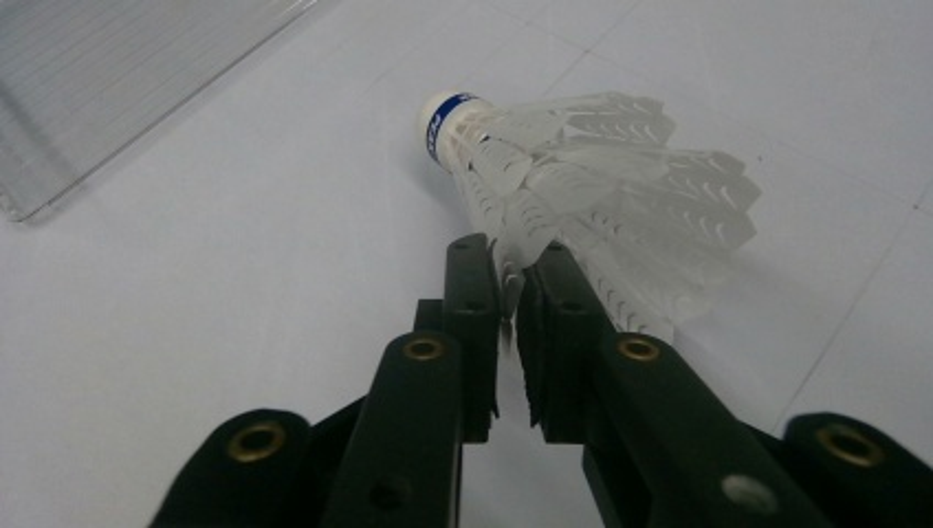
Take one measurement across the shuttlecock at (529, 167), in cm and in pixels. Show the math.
Actual span: about 10.2 cm
Edges: (420, 120), (733, 256)
Span in the image = sqrt((733 - 420)^2 + (256 - 120)^2) = 341 px
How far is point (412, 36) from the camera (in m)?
0.21
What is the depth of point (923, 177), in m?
0.15
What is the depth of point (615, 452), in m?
0.07
